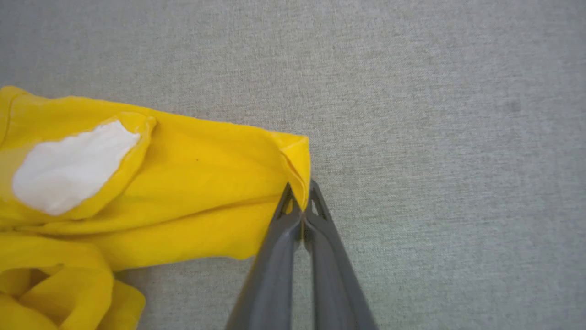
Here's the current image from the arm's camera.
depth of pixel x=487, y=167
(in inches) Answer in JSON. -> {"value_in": 4.6}
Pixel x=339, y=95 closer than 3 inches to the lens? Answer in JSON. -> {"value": false}
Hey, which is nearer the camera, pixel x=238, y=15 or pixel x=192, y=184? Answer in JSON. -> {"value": "pixel x=192, y=184"}
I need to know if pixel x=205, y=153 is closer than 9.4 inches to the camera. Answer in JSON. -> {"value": true}
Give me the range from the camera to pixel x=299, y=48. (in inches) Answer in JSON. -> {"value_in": 5.3}
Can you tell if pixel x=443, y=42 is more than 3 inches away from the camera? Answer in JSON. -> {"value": true}
